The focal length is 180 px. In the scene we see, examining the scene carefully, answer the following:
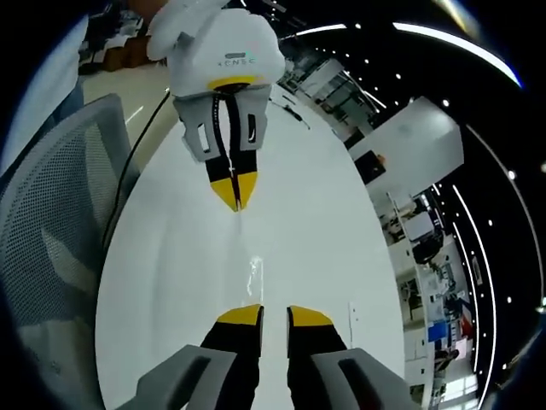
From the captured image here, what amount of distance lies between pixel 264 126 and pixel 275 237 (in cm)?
27.9

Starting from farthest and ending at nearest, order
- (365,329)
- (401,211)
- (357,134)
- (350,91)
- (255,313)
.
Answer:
(350,91)
(357,134)
(401,211)
(365,329)
(255,313)

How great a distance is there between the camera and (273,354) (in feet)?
0.847

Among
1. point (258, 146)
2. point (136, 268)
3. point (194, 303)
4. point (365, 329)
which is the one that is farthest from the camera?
point (365, 329)

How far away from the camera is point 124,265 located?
185 millimetres

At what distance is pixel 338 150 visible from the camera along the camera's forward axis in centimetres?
121.7

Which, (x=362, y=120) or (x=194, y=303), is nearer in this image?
(x=194, y=303)

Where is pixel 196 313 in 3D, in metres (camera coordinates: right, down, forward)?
(-0.114, 0.140, 0.224)

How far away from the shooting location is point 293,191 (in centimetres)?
53.3

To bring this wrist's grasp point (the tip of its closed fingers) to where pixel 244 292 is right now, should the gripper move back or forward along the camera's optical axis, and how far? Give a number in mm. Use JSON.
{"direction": "forward", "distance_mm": 164}

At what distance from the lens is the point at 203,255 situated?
277mm

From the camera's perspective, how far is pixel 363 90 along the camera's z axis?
12.013 feet

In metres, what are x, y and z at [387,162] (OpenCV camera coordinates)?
(1.627, -0.800, 2.112)

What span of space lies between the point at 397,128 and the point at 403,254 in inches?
69.81

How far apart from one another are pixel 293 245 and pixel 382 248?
0.737 metres

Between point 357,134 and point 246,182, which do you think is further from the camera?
point 357,134

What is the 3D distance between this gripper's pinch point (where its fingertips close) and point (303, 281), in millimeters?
283

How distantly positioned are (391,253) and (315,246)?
196.0 centimetres

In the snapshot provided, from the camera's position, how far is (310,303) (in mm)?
373

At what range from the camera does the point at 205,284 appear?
0.255 metres

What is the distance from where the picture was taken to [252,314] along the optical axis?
0.090 metres

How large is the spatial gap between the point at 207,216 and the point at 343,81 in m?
5.759

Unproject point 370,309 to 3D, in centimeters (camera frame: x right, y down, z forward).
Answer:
(35.5, 33.2, 53.0)

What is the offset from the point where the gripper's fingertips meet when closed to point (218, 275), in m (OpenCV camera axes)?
(-0.101, 0.038, 0.150)

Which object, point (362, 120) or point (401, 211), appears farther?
point (362, 120)

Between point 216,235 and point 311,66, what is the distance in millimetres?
5734

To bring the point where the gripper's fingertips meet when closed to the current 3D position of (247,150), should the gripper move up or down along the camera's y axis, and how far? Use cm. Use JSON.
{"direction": "up", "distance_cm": 12.1}
